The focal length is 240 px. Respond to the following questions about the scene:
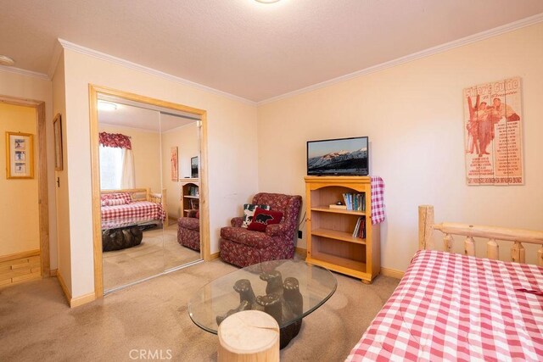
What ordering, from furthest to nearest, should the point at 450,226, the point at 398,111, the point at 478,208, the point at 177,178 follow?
the point at 177,178, the point at 398,111, the point at 478,208, the point at 450,226

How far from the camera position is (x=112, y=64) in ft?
8.20

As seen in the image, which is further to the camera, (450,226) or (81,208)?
(81,208)

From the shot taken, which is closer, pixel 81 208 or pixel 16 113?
pixel 81 208

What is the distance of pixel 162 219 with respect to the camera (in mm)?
3129

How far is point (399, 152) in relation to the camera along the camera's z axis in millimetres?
2691

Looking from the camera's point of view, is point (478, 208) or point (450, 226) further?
point (478, 208)

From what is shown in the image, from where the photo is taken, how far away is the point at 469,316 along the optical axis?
3.02 feet

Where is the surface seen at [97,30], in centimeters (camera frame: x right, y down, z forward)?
(-150, -130, 204)

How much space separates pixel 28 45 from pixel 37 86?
0.77 m

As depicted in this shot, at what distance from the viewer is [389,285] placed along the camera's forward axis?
255 centimetres

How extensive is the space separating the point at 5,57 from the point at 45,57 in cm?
35

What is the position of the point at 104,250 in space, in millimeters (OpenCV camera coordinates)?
(-1821, 760, 2580)

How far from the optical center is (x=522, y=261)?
1.46 m

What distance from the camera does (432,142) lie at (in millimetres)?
2465

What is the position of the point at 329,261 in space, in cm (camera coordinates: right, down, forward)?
(73, 101, 297)

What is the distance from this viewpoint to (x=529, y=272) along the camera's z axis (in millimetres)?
1269

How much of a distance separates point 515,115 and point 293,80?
2.29 metres

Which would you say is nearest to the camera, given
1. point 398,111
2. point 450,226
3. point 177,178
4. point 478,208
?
point 450,226

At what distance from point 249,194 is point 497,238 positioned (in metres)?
3.12

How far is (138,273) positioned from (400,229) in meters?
3.13

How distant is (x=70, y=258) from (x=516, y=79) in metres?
4.34

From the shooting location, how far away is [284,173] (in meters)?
3.79
